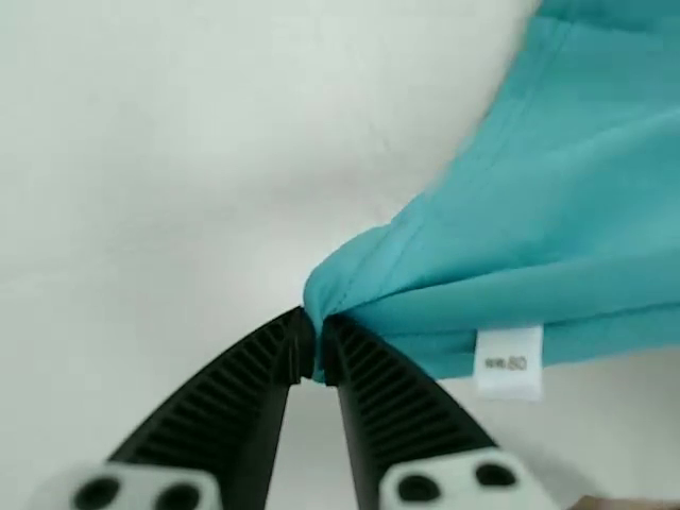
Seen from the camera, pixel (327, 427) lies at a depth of 315 millimetres.
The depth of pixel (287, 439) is 323 millimetres.
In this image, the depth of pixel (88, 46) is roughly 349 millimetres.
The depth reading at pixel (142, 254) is 348 millimetres.
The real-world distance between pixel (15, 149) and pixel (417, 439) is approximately 413 millimetres.
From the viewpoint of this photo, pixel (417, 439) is 85 millimetres away.
